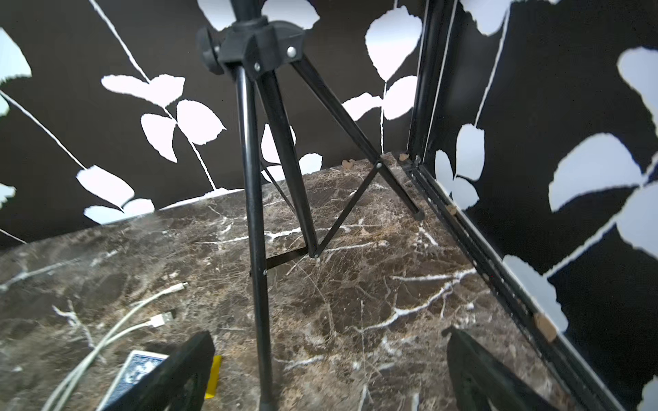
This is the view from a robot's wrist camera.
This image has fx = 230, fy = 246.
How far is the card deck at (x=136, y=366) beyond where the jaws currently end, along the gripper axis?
Around 10.1 centimeters.

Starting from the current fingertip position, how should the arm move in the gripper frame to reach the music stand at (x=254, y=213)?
Left: 5.8 centimeters, then up: 0.4 centimeters, then forward: 10.1 centimeters.

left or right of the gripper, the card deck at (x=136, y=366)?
Left.

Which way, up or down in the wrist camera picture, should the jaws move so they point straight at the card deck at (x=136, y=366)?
Down.

